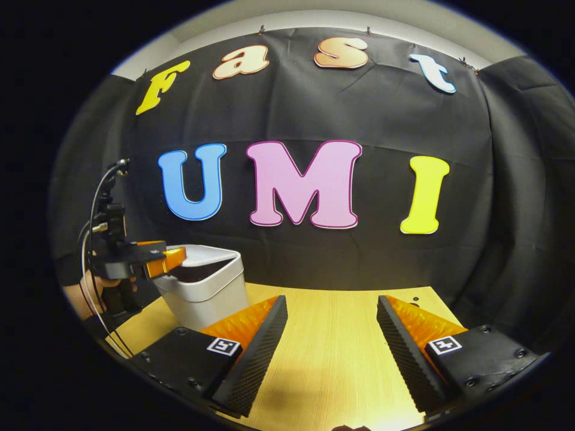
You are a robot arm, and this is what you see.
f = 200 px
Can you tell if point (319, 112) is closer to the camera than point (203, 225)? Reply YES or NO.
YES

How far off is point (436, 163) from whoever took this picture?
Point (436, 163) sits about 45.8 centimeters away.

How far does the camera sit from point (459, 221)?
49.5 centimeters from the camera.

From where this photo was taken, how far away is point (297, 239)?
Close to 63.5 centimeters.

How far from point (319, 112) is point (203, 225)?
59.9 centimeters

